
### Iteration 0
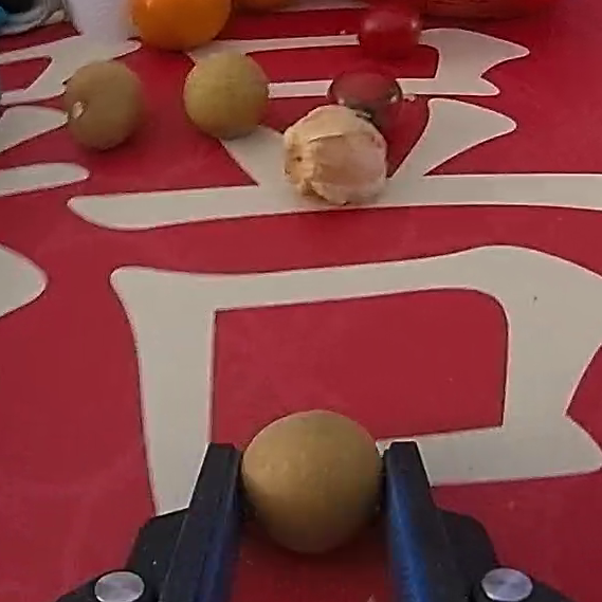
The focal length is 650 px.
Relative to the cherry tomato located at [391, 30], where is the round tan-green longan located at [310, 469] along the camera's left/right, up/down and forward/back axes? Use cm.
left by 2.8 cm, down by 12.1 cm, back by 10.4 cm


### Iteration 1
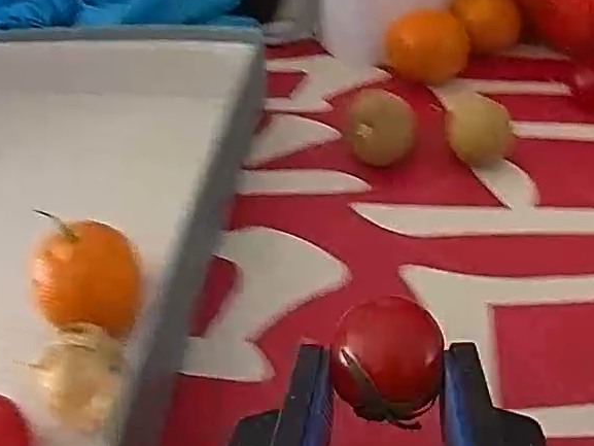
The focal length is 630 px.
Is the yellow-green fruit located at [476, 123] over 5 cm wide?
no

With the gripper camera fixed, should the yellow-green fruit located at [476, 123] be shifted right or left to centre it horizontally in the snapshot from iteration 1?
left

